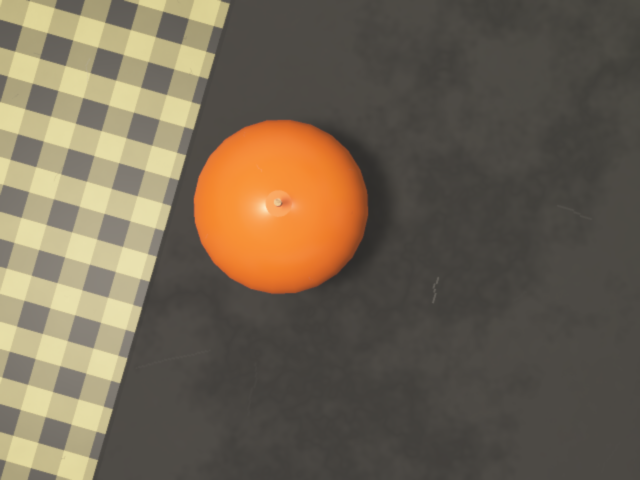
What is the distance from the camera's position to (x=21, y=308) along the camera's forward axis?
3.644ft

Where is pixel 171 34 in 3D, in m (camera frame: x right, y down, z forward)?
(-0.134, -0.186, 1.114)

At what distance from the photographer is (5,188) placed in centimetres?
111.2

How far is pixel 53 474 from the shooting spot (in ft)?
3.636

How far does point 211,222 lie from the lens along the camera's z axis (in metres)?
0.425

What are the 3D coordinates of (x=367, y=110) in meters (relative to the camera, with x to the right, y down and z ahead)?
(0.018, -0.050, 0.474)

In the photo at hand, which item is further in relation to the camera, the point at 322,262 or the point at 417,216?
the point at 417,216

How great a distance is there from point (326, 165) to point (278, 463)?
12.3 cm

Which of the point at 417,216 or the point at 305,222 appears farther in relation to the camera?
the point at 417,216

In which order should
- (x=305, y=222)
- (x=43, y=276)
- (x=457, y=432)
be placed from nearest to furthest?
(x=305, y=222)
(x=457, y=432)
(x=43, y=276)

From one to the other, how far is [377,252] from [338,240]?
5.1 centimetres

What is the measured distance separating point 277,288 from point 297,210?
0.032 m

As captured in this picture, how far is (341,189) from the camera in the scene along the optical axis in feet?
1.388

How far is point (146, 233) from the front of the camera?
111.2 centimetres

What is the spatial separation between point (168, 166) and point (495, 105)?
0.671m

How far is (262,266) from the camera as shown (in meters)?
0.423

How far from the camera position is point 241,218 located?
0.417m

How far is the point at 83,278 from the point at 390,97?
0.687m

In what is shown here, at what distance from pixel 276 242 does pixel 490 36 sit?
0.126 meters

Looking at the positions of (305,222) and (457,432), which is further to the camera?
(457,432)

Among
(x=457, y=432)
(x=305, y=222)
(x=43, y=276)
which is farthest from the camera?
(x=43, y=276)

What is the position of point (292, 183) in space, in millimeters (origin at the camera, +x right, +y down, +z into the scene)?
(-9, -19, 416)

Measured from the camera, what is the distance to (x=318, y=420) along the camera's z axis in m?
0.472
